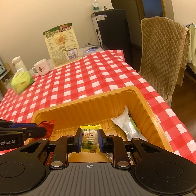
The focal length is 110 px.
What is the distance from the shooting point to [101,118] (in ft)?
0.940

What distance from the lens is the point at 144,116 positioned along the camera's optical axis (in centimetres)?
20.9

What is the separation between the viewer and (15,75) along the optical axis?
0.527 meters

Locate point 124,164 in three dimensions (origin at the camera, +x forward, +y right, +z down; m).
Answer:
(0.055, 0.016, 0.037)

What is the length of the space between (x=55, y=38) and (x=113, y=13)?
0.624 metres

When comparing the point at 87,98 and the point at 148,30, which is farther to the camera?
the point at 148,30

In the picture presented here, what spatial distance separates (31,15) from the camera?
87.2 cm

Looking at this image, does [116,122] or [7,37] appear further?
[7,37]

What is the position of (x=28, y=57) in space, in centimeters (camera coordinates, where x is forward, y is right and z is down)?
(118.4, -87.8, -53.6)

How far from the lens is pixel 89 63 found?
58.3 centimetres

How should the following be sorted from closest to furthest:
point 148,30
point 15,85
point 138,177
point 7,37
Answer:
point 138,177, point 15,85, point 148,30, point 7,37

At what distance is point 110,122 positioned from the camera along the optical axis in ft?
0.912

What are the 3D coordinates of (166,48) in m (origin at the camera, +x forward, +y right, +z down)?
(0.614, 0.475, -0.340)

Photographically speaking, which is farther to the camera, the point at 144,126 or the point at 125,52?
the point at 125,52

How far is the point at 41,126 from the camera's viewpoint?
0.580 feet

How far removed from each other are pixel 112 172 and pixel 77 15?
1394 mm

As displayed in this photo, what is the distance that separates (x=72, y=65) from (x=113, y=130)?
1.633ft

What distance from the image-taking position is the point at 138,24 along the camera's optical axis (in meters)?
2.234

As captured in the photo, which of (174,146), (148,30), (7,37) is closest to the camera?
(174,146)

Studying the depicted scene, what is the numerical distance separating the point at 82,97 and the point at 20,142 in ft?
0.945

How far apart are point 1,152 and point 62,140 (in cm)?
38.6

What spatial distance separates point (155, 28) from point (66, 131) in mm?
858

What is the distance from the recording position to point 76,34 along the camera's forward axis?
1.161 metres
